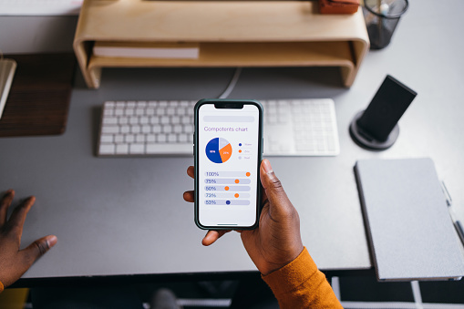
nearest pick (the white keyboard near (180, 129), the knit cuff near (292, 273)) = knit cuff
measured distance the white keyboard near (180, 129) to the knit cuff near (292, 273) (centimeters) = 28.7
Euclidean the keyboard key near (170, 149)–the surface at (41, 58) (centimeters) = 28.1
viewer distance to the keyboard key near (170, 149) (centimeters) = 87.1
the surface at (229, 163)/the surface at (41, 58) closer to camera = surface at (229, 163)
the dark object on desk near (382, 116) depth estimate (centimeters) = 85.6
